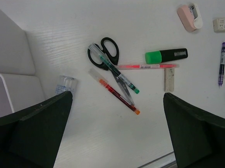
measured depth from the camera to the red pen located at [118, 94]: 0.317 meters
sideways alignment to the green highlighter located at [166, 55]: 0.102 meters right
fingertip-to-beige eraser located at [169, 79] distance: 0.227 meters
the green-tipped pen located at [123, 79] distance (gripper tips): 0.172 meters
